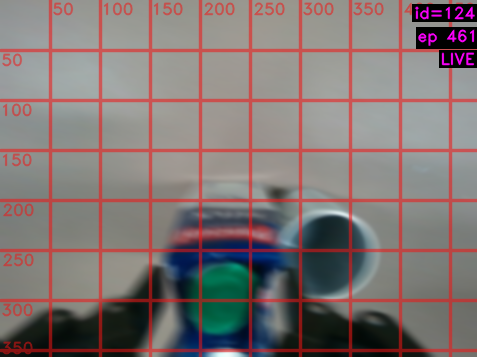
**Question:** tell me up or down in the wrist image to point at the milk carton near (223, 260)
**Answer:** up

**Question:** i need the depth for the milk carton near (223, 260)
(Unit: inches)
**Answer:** about 5.8 inches

